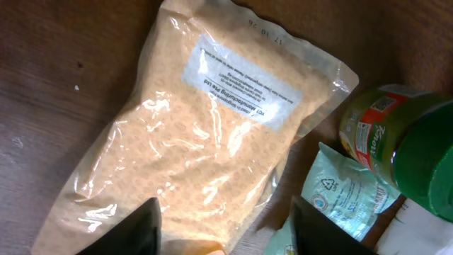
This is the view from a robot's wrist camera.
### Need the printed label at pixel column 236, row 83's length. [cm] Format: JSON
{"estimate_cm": 7.7}

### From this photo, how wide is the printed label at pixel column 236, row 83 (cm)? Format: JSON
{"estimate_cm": 3.2}

